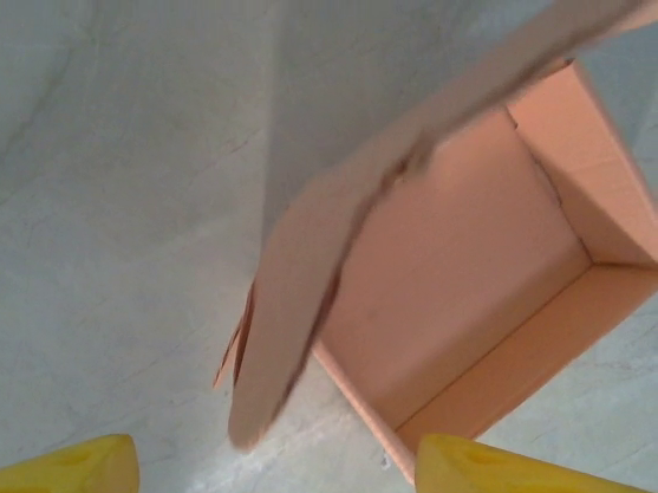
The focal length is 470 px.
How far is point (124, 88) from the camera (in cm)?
19.1
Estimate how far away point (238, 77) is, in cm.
19.9
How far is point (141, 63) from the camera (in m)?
0.191
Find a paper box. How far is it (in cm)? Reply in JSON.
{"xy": [447, 266], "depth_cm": 22.6}
